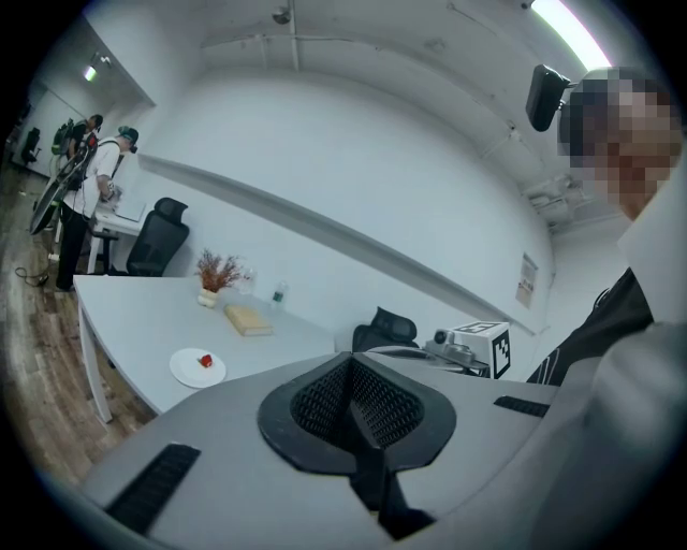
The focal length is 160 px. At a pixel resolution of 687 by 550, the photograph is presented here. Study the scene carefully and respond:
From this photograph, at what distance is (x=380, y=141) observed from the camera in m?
1.068

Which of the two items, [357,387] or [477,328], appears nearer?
[357,387]

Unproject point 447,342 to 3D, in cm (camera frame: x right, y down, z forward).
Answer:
(13.2, 8.9, 18.5)

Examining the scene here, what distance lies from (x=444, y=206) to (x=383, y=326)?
1034 mm

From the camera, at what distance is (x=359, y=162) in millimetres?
1054

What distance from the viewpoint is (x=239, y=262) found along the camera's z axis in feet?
3.641

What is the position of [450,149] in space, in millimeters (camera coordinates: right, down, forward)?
(963, -1165, 1131)

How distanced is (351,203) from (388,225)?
0.289 m

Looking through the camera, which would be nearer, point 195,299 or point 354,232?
point 195,299

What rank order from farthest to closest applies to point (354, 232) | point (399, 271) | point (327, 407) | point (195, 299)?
point (399, 271) > point (354, 232) > point (195, 299) > point (327, 407)

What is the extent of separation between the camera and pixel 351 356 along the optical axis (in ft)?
0.329

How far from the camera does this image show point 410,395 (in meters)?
0.060

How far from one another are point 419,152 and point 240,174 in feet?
4.685

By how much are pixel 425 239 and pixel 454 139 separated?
1.187 m

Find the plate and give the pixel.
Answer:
[189, 374]

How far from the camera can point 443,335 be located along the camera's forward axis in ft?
0.634

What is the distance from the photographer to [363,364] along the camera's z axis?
92 mm

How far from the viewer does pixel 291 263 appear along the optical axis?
3.792 feet
